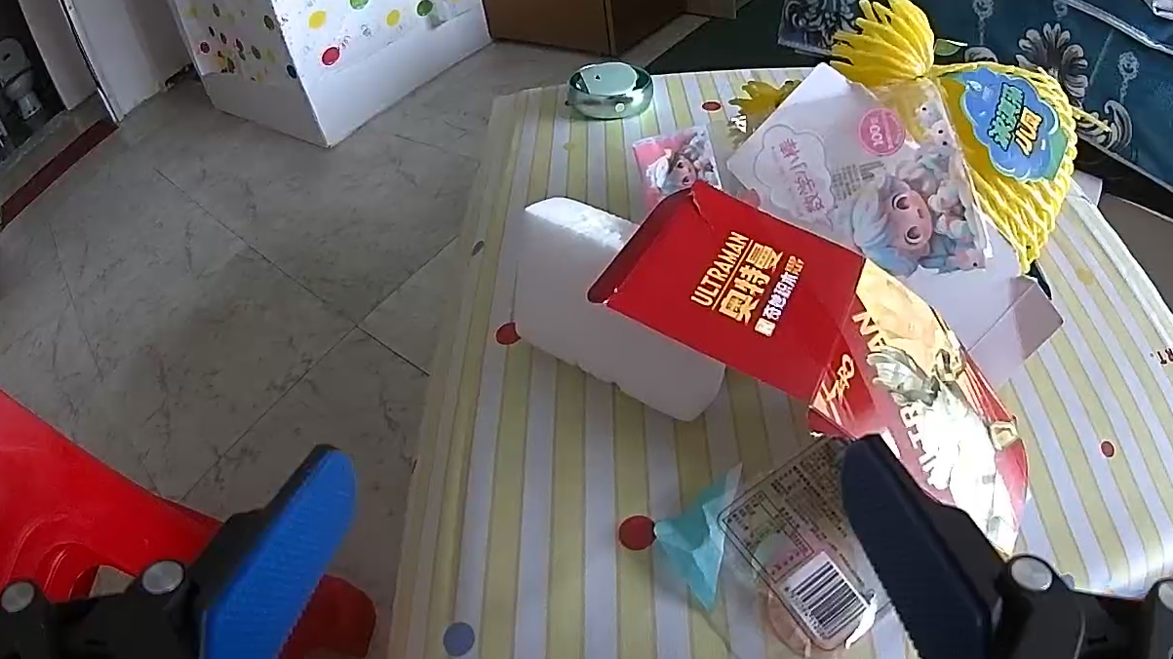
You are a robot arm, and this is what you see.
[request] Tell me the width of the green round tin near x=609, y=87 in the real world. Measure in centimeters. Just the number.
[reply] 6.6
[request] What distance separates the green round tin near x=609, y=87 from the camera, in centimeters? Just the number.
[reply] 44.8
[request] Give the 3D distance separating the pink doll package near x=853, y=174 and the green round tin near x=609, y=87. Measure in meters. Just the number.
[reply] 0.257
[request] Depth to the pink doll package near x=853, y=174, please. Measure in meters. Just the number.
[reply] 0.237
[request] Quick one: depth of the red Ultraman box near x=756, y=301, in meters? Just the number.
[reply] 0.216
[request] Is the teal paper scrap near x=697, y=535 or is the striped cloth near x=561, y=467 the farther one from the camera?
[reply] striped cloth
